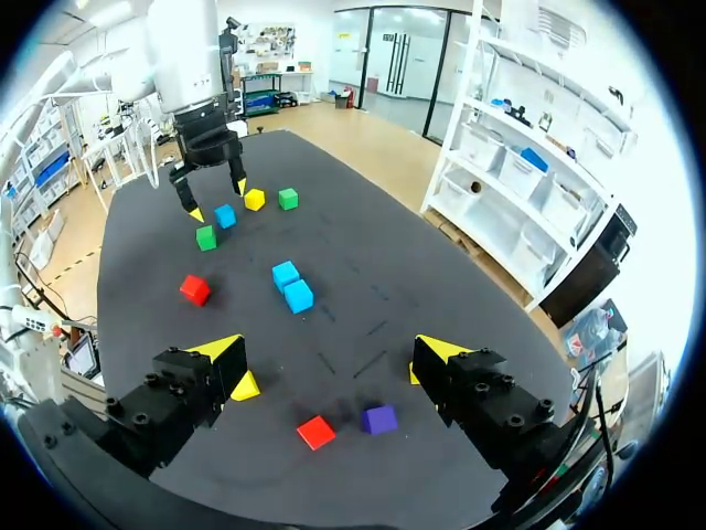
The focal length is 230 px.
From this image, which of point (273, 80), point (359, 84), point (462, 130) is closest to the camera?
point (462, 130)

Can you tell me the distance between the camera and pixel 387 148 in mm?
2480

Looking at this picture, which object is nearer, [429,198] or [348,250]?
[348,250]

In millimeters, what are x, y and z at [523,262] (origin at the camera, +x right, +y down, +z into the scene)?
(1200, 30, 1164)

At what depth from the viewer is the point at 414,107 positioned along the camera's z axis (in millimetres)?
2891

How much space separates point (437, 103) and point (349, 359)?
3.475 m

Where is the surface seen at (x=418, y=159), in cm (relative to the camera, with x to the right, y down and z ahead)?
(92.4, -113.0, 241.3)

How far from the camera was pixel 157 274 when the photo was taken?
1.059 ft

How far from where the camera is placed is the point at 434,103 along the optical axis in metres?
2.488

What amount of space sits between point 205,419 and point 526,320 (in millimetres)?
494

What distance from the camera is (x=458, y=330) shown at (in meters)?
0.314

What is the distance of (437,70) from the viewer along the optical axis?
2.187 meters

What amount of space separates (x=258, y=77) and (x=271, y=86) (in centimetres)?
43.5

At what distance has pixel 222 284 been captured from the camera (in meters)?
0.330

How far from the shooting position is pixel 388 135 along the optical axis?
280.5 cm

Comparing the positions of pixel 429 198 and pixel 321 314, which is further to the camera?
pixel 429 198

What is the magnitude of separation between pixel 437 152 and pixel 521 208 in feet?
6.546

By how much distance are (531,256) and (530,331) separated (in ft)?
3.828

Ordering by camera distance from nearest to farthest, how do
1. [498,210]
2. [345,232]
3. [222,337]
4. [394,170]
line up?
[222,337], [345,232], [498,210], [394,170]

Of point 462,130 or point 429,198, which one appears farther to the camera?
point 429,198

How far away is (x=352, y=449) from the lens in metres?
0.199

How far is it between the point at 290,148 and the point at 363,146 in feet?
6.760

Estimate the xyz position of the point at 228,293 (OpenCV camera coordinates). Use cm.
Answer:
(-16.4, 5.3, 32.1)
